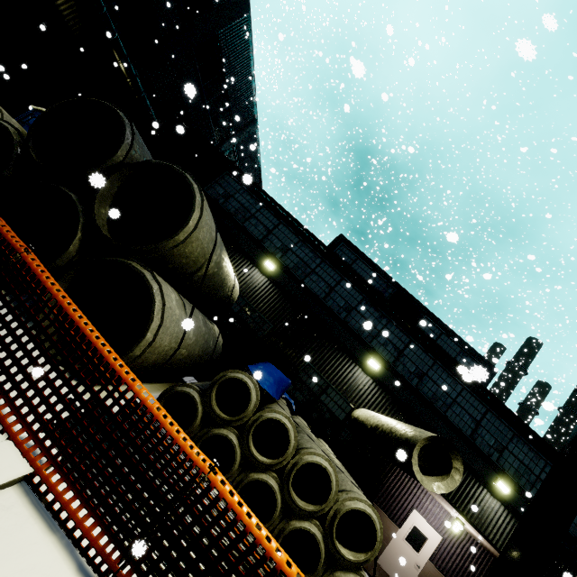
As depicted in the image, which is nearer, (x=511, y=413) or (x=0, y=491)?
(x=0, y=491)

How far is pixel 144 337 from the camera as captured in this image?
457cm

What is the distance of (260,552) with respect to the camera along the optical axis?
14.9 ft

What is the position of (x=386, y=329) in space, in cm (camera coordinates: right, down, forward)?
(416, 175, 1228)

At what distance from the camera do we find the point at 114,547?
2.43 metres

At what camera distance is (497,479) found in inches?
418

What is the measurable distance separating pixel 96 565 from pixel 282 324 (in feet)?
32.0

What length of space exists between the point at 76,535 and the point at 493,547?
511 inches

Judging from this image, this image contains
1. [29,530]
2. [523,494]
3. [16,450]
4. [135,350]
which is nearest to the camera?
[29,530]

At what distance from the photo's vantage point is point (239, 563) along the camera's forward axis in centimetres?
244

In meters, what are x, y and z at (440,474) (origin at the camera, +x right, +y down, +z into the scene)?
(3.28, 4.03, 6.24)

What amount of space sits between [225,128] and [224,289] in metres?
18.2

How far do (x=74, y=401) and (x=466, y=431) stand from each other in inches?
518

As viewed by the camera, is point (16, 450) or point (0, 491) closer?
point (0, 491)

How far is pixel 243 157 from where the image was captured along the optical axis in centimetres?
2572

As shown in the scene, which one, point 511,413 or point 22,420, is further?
point 511,413

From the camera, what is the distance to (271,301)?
12.3 meters

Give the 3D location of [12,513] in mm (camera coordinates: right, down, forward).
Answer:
(-2204, 1794, 2301)

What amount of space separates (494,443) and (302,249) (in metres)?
10.9

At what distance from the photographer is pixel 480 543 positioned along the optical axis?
11477mm

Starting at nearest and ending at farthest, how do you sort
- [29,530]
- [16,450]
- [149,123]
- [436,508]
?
[29,530], [16,450], [436,508], [149,123]

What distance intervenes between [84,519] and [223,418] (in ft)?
10.6

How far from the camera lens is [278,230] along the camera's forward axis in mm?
13406
